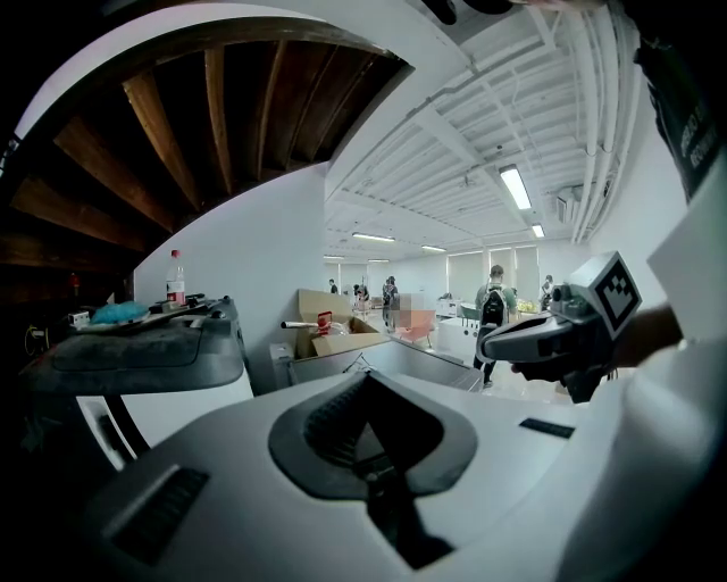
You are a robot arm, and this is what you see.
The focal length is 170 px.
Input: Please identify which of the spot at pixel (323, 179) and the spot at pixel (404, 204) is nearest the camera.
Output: The spot at pixel (323, 179)
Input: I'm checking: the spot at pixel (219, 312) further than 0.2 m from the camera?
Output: Yes
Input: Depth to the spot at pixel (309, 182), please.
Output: Approx. 1.51 m
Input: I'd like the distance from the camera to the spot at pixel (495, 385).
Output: Approx. 1.87 m
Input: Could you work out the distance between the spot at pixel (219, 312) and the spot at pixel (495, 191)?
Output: Approx. 2.87 m
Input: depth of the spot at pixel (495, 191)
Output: Approx. 1.72 m
